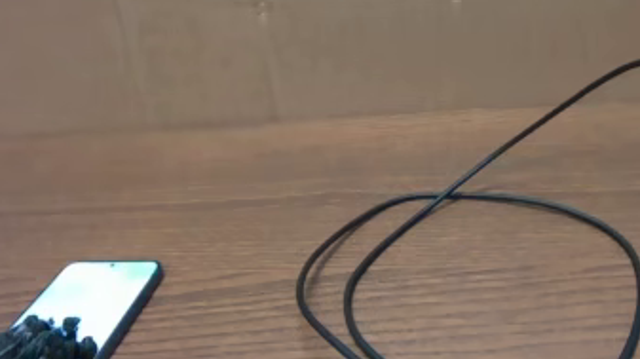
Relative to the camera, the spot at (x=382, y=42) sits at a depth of 60.4 centimeters.
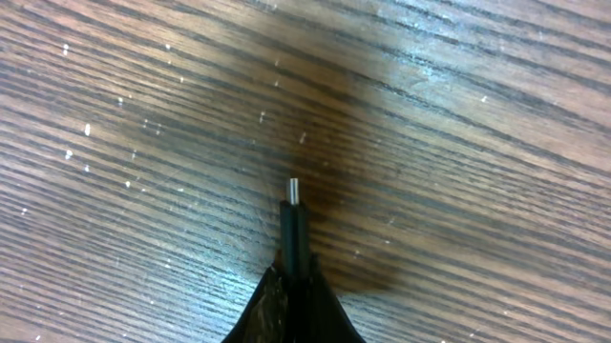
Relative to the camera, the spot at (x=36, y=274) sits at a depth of 10.5 centimeters.
